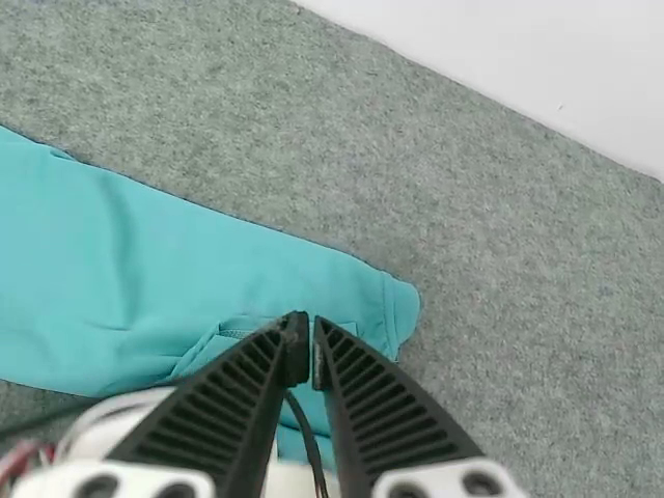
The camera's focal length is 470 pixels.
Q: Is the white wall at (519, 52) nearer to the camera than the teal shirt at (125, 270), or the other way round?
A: Of the two, the teal shirt at (125, 270) and the white wall at (519, 52), the one nearest the camera is the teal shirt.
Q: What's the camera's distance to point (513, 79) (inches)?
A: Point (513, 79) has a depth from the camera of 18.4in.
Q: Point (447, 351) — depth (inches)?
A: The depth of point (447, 351) is 15.0in.
